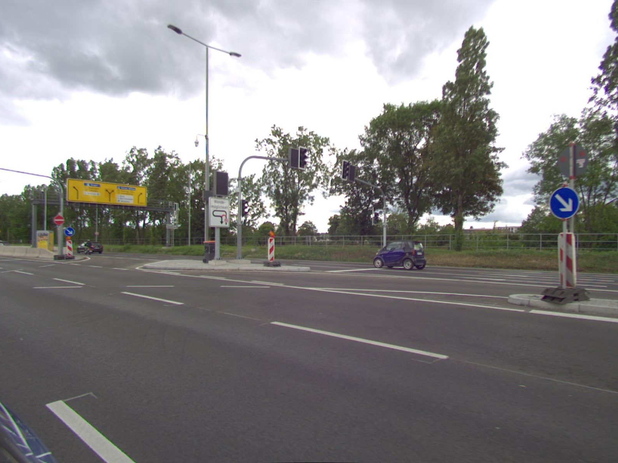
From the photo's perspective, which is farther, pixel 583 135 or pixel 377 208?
pixel 377 208

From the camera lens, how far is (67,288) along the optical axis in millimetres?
11765

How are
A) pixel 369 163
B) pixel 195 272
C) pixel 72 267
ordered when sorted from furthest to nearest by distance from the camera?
pixel 369 163, pixel 72 267, pixel 195 272

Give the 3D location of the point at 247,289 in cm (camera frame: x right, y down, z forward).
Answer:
(-172, 158, 1074)

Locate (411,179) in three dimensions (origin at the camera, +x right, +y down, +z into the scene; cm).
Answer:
(1008, -500, 3763)

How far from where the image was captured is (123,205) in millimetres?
48537

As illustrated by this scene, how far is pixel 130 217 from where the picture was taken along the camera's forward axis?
65.6 metres

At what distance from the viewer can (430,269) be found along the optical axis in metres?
18.8

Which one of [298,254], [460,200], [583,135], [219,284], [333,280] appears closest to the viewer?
[219,284]

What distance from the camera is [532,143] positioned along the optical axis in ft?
99.4

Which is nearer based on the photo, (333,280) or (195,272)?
(333,280)

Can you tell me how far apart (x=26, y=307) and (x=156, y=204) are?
51671 mm

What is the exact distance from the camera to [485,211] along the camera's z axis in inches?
1261

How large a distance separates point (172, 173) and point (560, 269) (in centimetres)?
5571

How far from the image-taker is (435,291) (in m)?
9.62

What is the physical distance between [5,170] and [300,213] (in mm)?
27876

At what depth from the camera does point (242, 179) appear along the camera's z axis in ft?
65.6

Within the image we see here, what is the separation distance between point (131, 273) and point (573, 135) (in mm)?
27695

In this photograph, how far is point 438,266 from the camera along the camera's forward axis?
745 inches

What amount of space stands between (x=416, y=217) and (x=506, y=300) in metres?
31.1

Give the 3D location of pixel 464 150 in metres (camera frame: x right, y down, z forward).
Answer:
(11.28, -5.71, 27.67)

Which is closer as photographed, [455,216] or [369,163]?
[455,216]

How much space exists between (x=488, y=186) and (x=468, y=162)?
7723 millimetres
